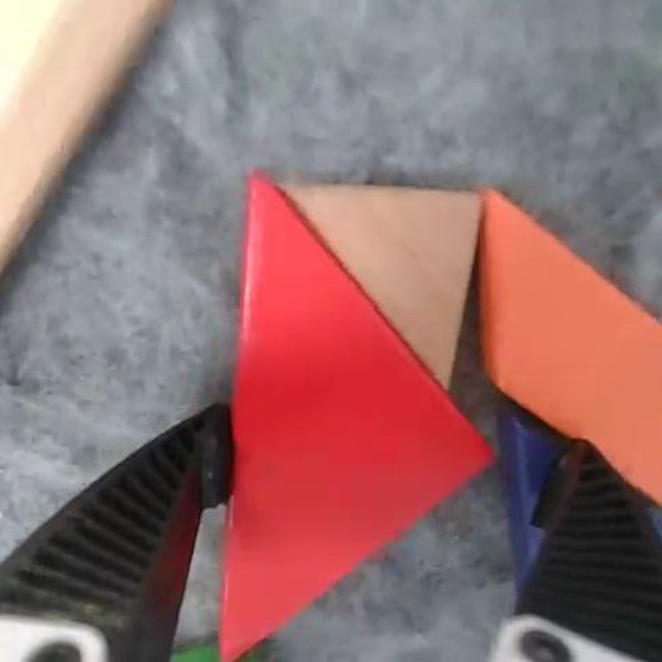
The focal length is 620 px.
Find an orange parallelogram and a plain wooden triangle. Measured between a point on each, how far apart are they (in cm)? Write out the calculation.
Orange parallelogram: at (579, 345), depth: about 10.8 cm
Plain wooden triangle: at (407, 255), depth: about 10.3 cm
Difference in the image plane: about 3.4 cm
Depth difference = 10.8 - 10.3 = 0.5 cm
Total distance = sqrt(difference in the image plane^2 + depth difference^2) = sqrt(3.4^2 + 0.5^2) = 3.4 cm
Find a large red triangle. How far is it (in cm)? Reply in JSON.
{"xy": [338, 414], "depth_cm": 10.7}
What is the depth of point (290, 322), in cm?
10.2
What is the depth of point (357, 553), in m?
0.114
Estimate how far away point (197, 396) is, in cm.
11.6
